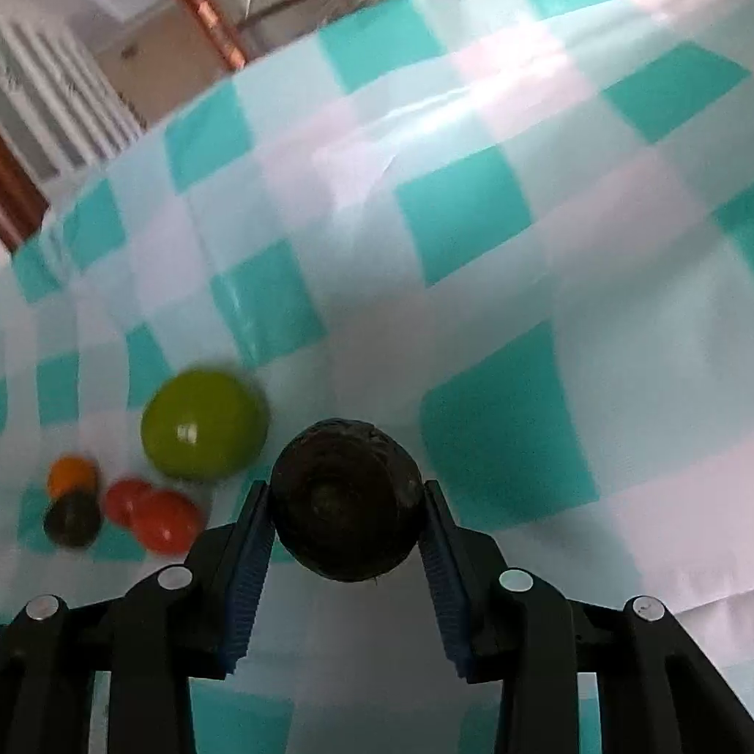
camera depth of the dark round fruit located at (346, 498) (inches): 4.1
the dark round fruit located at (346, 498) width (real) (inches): 1.5
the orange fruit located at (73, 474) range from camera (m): 0.266
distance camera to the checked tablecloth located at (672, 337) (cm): 8.7
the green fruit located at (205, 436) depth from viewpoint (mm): 199
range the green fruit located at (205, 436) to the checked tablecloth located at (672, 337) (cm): 18.4
